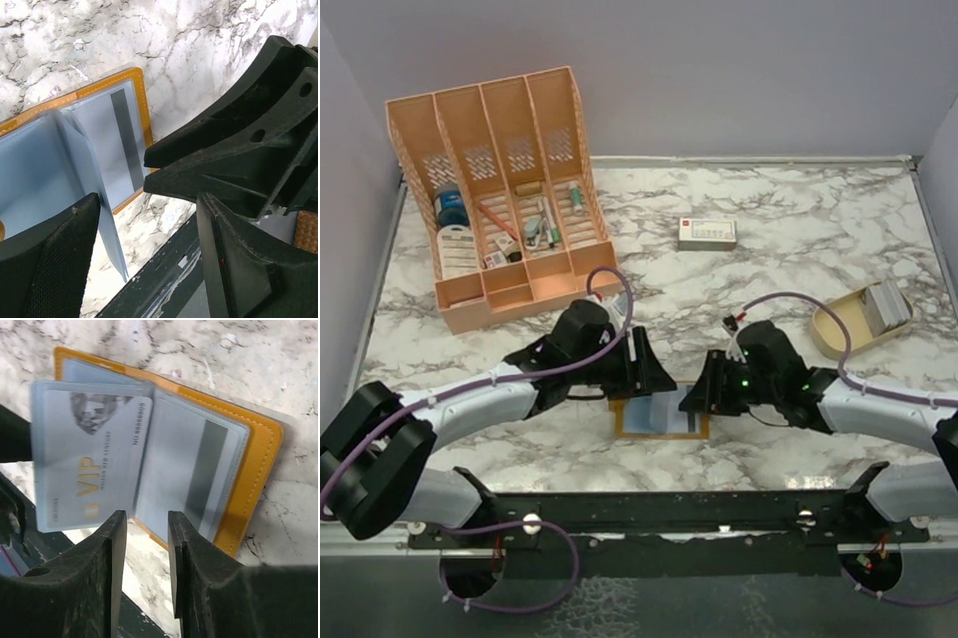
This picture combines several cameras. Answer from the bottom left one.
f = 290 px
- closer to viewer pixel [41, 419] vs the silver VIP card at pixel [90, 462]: pixel [41, 419]
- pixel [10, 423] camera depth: 5.7 inches
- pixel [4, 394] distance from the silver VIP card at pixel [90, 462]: 8.5 inches
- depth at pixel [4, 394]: 12.3 inches
